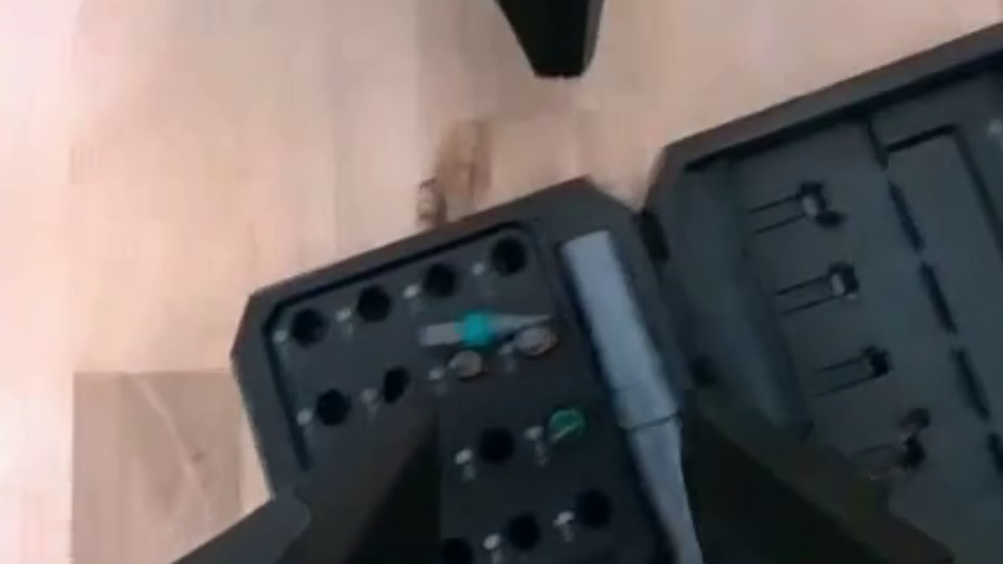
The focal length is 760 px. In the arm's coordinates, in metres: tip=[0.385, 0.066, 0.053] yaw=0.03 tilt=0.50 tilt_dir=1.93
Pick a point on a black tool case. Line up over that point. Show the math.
Black tool case: at (908, 255)
Spot straight below the gripper: (583, 426)
Error right in the picture ≈ 0.064 m
Error up in the picture ≈ 0.034 m
Picture right, in the arm's axes = (cos(yaw), sin(yaw)) = (cos(0.03), sin(0.03)) = (1.000, 0.030)
Picture up, in the arm's axes = (-sin(yaw), cos(yaw)) = (-0.030, 1.000)
Move = error right × picture right + error up × picture up = 0.064 × (1.000, 0.030) + 0.034 × (-0.030, 1.000) = (0.063, 0.036) m
New position = tip + move = (0.385, 0.066) + (0.063, 0.036) = (0.448, 0.102) m
Length of the move = √(0.063² + 0.036²) = 0.073 m
Lined up before moving (within 0.02 m)? 0.073 ≥ 0.02, so no
